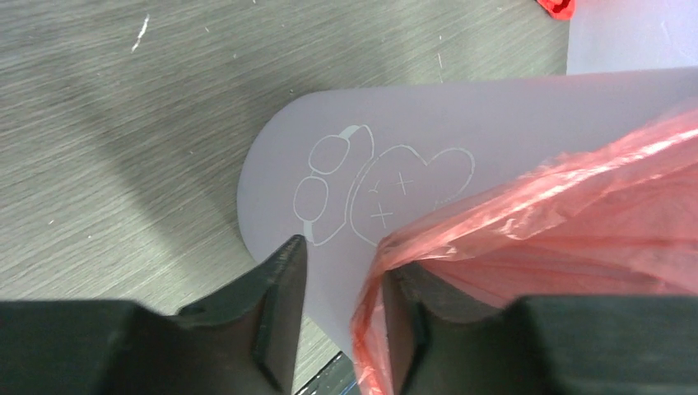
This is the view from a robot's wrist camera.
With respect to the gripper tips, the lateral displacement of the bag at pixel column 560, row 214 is 7 cm right.
